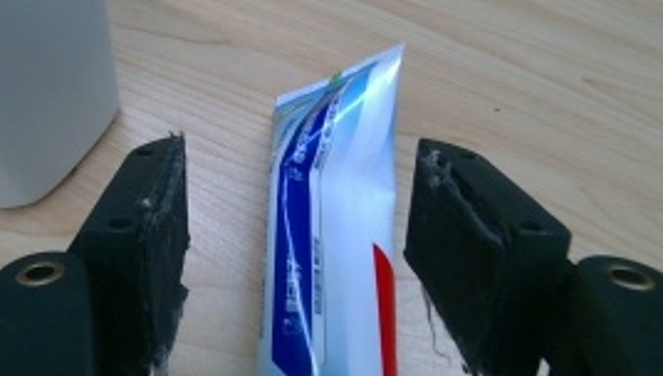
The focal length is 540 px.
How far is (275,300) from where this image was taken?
5.79 inches

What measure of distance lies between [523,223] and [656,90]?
233 mm

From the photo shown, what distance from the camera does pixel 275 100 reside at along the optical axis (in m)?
0.221

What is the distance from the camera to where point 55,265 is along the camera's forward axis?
0.219 ft

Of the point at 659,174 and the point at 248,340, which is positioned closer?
the point at 248,340

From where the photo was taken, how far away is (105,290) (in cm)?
7.2

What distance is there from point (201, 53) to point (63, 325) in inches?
7.29

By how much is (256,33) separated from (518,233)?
18.7 cm

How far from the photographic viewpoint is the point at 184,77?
217mm

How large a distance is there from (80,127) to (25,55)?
47mm

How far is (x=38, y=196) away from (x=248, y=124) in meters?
0.083

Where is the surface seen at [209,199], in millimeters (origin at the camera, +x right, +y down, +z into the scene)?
(-45, 4, 193)

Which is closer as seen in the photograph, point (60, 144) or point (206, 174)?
point (60, 144)

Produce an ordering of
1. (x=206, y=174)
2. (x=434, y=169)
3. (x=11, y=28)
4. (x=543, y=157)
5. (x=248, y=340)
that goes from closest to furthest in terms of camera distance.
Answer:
(x=434, y=169), (x=11, y=28), (x=248, y=340), (x=206, y=174), (x=543, y=157)

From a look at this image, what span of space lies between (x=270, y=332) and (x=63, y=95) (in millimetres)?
94

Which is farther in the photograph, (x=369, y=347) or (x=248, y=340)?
(x=248, y=340)

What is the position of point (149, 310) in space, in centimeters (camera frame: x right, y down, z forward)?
(-2.6, 1.7, 7.4)

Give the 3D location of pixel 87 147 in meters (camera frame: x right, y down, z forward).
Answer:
(-0.088, -0.015, 0.184)

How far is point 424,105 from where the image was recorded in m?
0.236

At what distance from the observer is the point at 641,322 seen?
0.217ft

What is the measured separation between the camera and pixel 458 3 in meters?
0.273

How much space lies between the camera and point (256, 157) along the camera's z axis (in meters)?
0.206

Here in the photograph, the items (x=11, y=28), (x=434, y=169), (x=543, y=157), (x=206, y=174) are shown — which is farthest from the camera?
(x=543, y=157)
